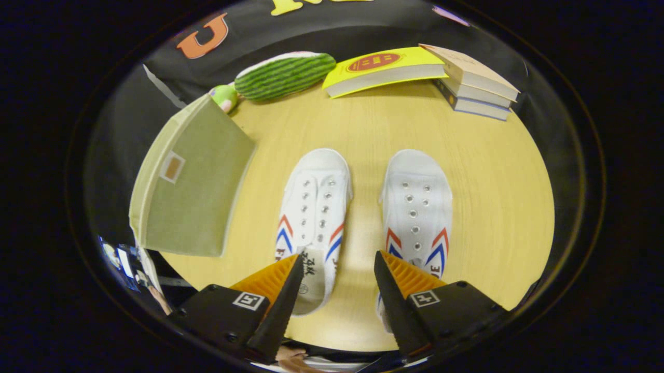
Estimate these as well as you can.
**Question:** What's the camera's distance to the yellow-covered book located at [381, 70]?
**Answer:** As far as I can tell, the yellow-covered book located at [381, 70] is 235 mm from the camera.

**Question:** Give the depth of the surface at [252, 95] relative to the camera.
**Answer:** The surface at [252, 95] has a depth from the camera of 339 mm.

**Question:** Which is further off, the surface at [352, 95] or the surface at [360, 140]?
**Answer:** Checking the surface at [352, 95] against the surface at [360, 140], the farther from the camera turns out to be the surface at [352, 95].

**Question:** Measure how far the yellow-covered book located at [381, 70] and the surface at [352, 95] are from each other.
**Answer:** The real-world distance between the yellow-covered book located at [381, 70] and the surface at [352, 95] is approximately 107 mm.

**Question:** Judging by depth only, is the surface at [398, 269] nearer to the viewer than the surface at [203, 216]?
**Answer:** Yep

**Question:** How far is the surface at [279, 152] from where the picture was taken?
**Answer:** The distance from the camera to the surface at [279, 152] comes out to 287 mm.

